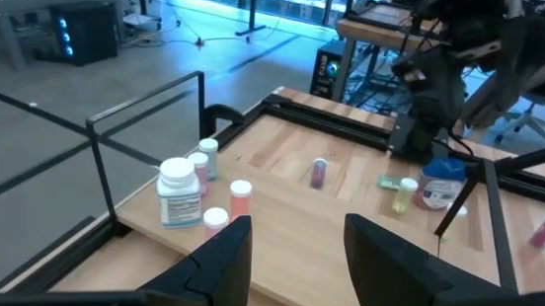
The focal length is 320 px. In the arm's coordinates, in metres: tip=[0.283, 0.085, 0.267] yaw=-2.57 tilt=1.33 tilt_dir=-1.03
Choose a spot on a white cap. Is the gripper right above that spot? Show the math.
White cap: pixel (240, 186)
Spot straight below the gripper: below the image
Offset right in the image ≈ -0.025 m
Offset up in the image ≈ 0.237 m
Image right, in the arm's axes = (cos(yaw), sin(yaw)) = (cos(-2.57), sin(-2.57)) = (-0.841, -0.541)
Image up, in the arm's axes = (-sin(yaw), cos(yaw)) = (0.541, -0.841)
Move = offset right * image right + offset up * image up = -0.025 * (-0.841, -0.541) + 0.237 * (0.541, -0.841) = (0.149, -0.186) m
Target = tip + move = (0.283, 0.085) + (0.149, -0.186) = (0.432, -0.101) m
Distance to move = sqrt(0.149^2 + (-0.186)^2) = 0.238 m
Lined up (within 0.02 m)? 0.238 >= 0.02, so no
